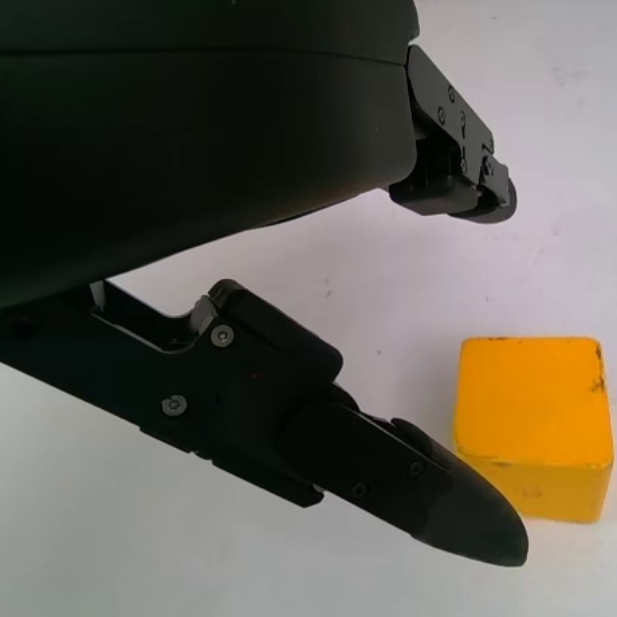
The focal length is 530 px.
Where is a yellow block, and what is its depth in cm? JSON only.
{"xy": [534, 432], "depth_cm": 15.0}
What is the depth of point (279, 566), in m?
0.19
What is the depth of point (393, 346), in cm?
23.5
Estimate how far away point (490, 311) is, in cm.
23.0
